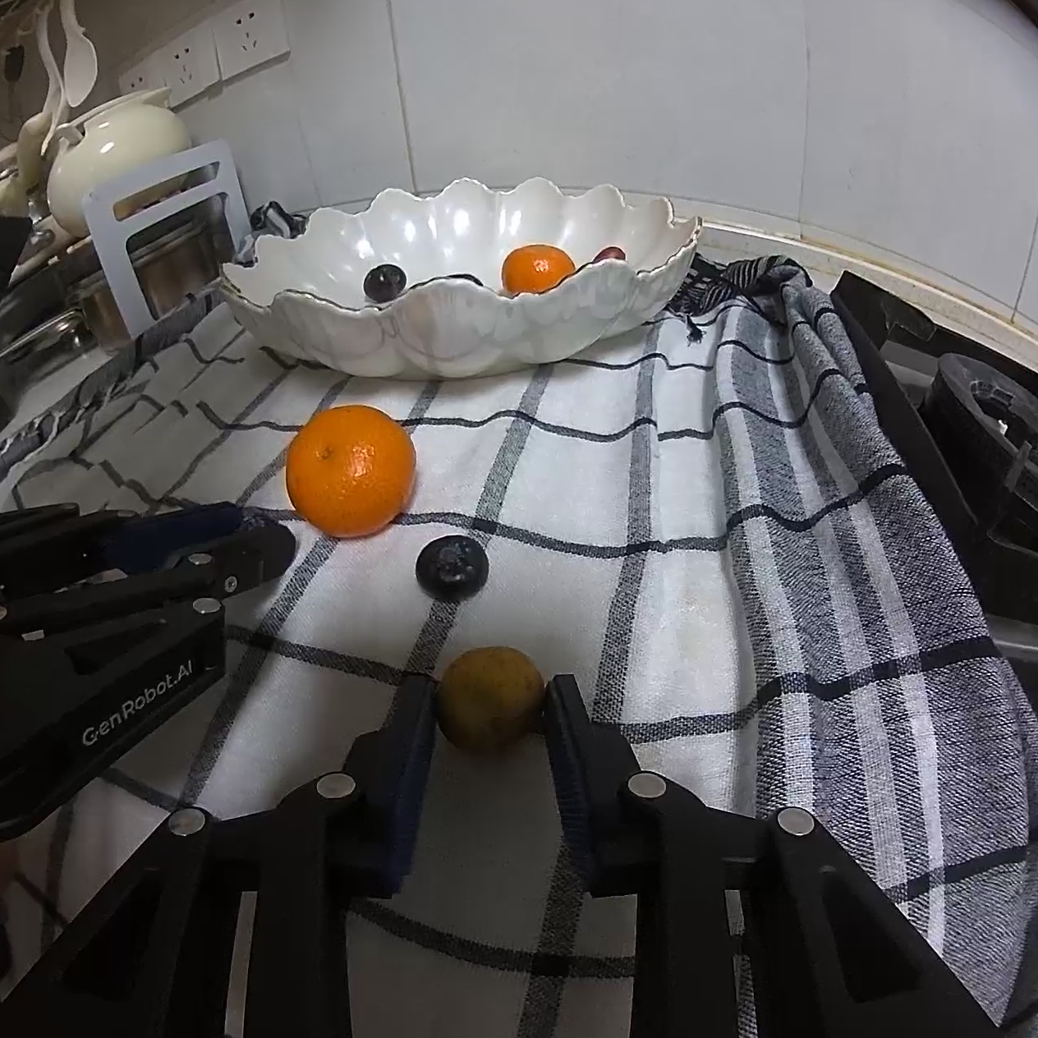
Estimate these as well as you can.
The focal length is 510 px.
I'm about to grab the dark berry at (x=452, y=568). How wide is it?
2.2 centimetres or so.
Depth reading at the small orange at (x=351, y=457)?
Its depth is about 15.6 centimetres.
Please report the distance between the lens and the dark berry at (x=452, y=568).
15.1 centimetres or so.
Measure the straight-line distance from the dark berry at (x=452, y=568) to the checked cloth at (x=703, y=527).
Looks like 8.8 centimetres.
